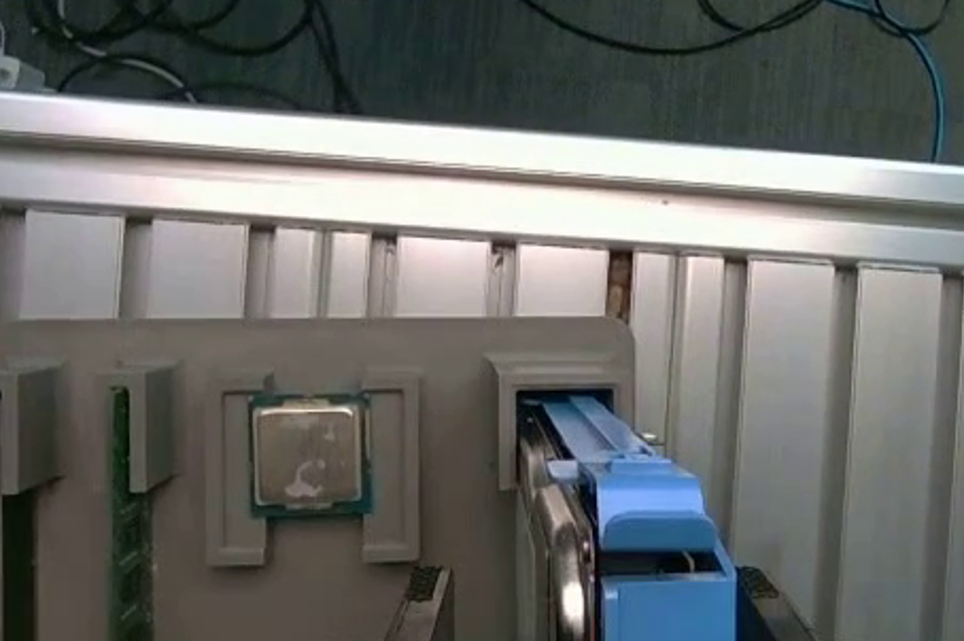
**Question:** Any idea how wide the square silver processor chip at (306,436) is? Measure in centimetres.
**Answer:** 3.3 cm.

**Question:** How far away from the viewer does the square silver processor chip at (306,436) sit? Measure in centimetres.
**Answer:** 25.8 cm.

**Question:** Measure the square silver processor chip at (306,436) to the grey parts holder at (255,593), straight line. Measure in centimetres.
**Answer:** 5.7 cm.

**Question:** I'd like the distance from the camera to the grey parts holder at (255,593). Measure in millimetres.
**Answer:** 268 mm.

